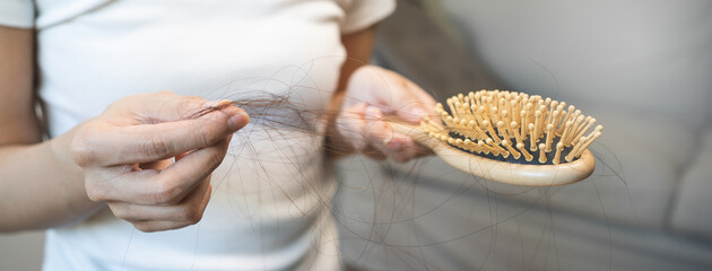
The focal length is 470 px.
What does the wooden hairbrush measure across? Round it. Write numbers in words.
three inches
